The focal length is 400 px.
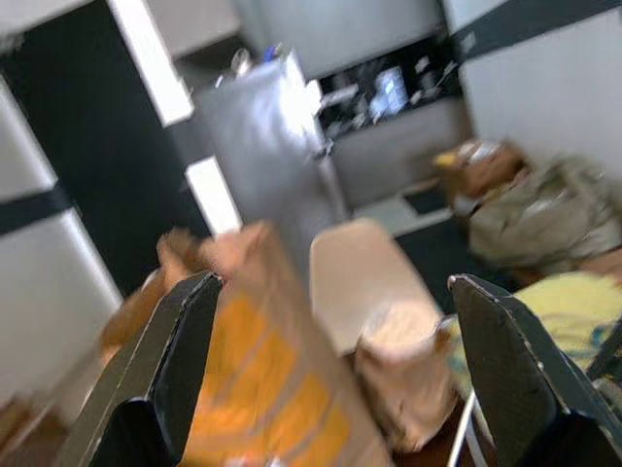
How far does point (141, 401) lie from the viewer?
65mm

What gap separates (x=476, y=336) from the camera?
0.096 m

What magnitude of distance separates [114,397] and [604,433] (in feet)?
0.259

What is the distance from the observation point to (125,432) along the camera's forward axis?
0.066 m

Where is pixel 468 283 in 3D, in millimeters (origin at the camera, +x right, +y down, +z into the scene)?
(41, 14, 104)

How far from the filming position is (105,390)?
6.8 centimetres

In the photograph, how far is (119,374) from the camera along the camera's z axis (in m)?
0.070

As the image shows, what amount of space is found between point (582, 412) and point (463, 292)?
0.046m

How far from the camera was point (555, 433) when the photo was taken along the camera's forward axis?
66 millimetres

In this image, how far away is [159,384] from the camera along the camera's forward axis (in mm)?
69

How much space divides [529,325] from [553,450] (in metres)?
0.022

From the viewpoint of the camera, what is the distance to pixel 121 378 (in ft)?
0.227

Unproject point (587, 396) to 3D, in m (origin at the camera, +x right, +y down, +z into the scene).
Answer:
(0.046, 0.028, 0.066)

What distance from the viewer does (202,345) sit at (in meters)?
0.094

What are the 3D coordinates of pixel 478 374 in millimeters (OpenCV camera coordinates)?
(39, 34, 93)
